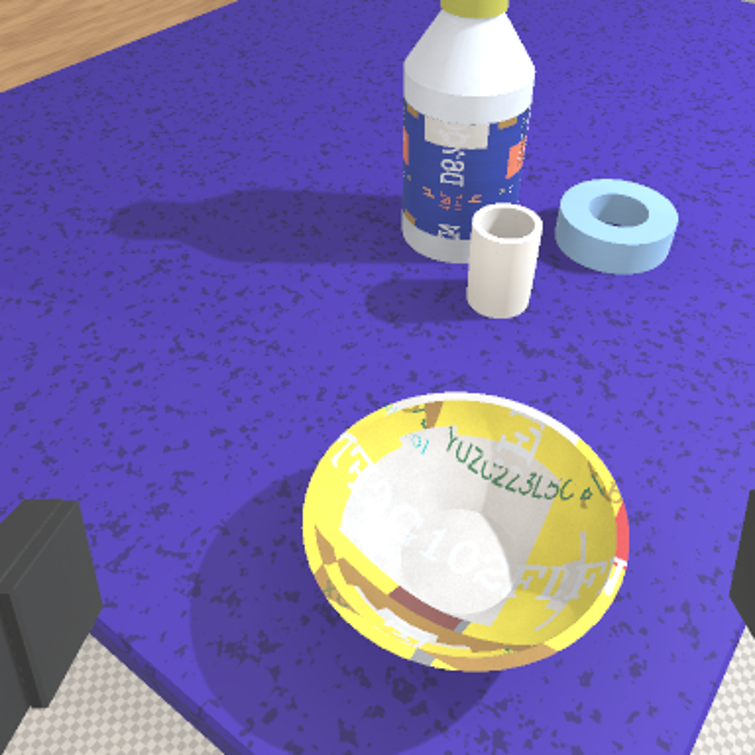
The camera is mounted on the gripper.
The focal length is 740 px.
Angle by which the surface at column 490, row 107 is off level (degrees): 90
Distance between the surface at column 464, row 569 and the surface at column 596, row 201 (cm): 23.4
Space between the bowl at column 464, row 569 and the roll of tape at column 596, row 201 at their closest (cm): 13.8
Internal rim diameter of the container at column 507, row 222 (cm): 2.6
